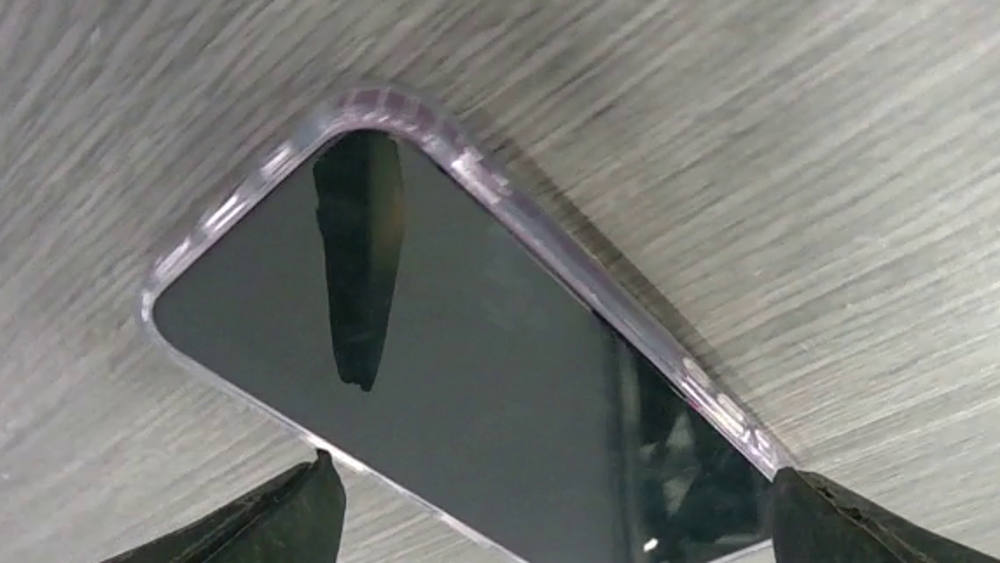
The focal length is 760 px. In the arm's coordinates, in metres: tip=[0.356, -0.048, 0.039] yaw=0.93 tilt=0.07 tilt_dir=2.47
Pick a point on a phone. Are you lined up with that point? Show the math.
Phone: at (376, 292)
Where the gripper would land: (559, 407)
Error right in the picture ≈ -0.033 m
Error up in the picture ≈ 0.033 m
Picture right, in the arm's axes = (cos(yaw), sin(yaw)) = (cos(0.93), sin(0.93)) = (0.598, 0.802)
Picture up, in the arm's axes = (-sin(yaw), cos(yaw)) = (-0.802, 0.598)
Move = error right × picture right + error up × picture up = -0.033 × (0.598, 0.802) + 0.033 × (-0.802, 0.598) = (-0.046, -0.007) m
Goal = tip + move = (0.356, -0.048) + (-0.046, -0.007) = (0.310, -0.055) m
Distance to move = √((-0.046)² + (-0.007)²) = 0.047 m
Lined up (within 0.02 m)? 0.047 ≥ 0.02, so no
